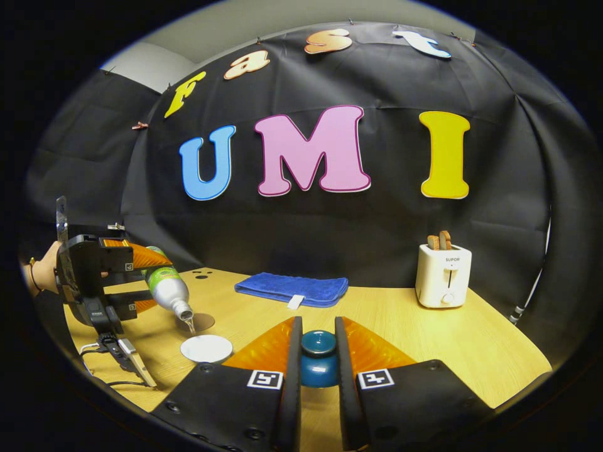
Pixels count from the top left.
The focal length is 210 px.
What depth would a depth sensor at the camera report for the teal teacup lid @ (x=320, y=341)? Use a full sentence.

Relative to the camera, the teal teacup lid @ (x=320, y=341) sits at a depth of 3.9in.

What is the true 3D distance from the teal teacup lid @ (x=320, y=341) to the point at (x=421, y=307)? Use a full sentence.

The Euclidean distance from the teal teacup lid @ (x=320, y=341) to the point at (x=421, y=307) measures 18.2in.

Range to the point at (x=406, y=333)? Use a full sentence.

Looking through the camera, the point at (x=406, y=333) is about 12.3in away.

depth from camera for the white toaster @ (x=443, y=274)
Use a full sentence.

The white toaster @ (x=443, y=274) has a depth from the camera of 13.9in.

